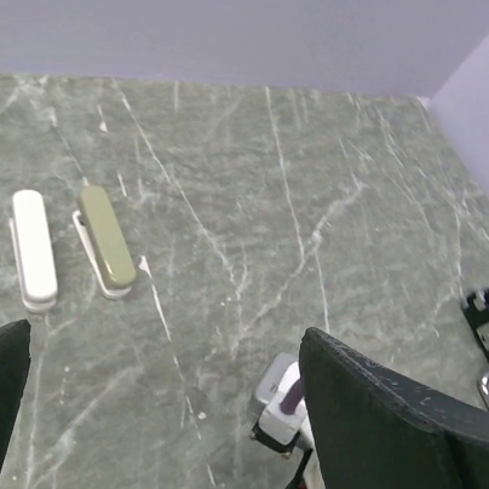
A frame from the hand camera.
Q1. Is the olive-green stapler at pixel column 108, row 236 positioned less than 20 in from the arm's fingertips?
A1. yes

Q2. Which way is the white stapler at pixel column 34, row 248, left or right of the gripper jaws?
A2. left

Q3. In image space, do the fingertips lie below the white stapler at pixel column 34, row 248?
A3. yes

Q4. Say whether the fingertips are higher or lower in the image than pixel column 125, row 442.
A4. higher

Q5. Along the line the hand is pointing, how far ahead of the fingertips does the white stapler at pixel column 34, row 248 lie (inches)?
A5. 7.9 in

